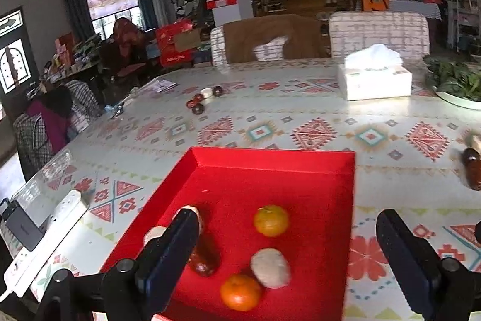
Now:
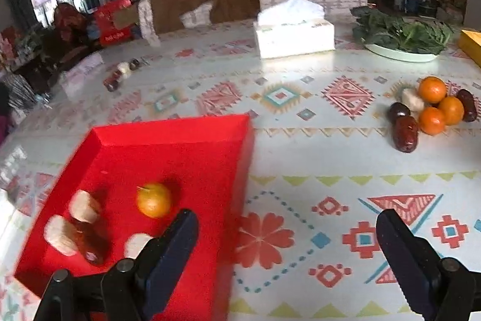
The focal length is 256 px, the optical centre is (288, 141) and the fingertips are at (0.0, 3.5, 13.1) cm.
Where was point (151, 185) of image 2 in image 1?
[270, 207]
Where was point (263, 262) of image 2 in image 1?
[371, 275]
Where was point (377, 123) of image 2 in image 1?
[452, 165]
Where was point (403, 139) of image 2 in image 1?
[475, 179]
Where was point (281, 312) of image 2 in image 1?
[385, 315]
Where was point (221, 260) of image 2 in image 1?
[339, 274]
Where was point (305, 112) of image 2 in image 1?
[394, 153]
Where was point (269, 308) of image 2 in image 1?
[376, 312]
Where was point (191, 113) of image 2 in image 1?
[291, 146]
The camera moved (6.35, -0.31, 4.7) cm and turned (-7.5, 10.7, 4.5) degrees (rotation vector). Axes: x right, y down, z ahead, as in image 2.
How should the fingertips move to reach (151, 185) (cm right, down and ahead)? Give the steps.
Same point in image 1: (270, 207)
Lens distortion: too large to triangulate
Depth by eye ≈ 20.3 cm
Right of the camera ≈ -12.3 cm
Down from the camera ≈ 3.9 cm
From the fingertips = (right, down, depth) - fingertips = (-12.3, 3.9, 20.3) - (0.0, 3.5, 13.1) = (-12.3, 0.4, 7.2) cm
Would closing now pinch that exact spot? no
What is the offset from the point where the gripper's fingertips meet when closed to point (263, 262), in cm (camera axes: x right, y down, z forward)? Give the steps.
Same point in image 1: (371, 275)
Lens distortion: too large to triangulate
Depth by eye ≈ 18.0 cm
Right of the camera ≈ -1.9 cm
Down from the camera ≈ 9.3 cm
From the fingertips = (right, down, depth) - fingertips = (-1.9, 9.3, 18.0) - (0.0, 3.5, 13.1) = (-1.9, 5.8, 4.9) cm
Would closing now pinch that exact spot? no
